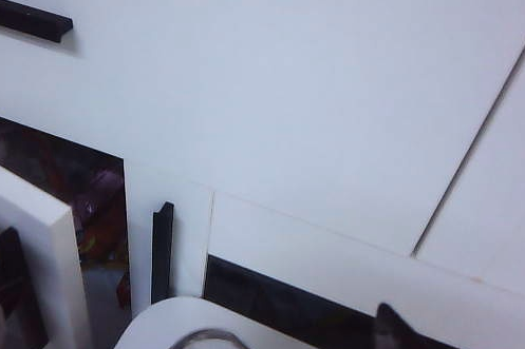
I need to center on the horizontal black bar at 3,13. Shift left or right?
Easy: left.
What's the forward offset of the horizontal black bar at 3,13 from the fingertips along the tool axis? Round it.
The horizontal black bar at 3,13: 0.20 m.
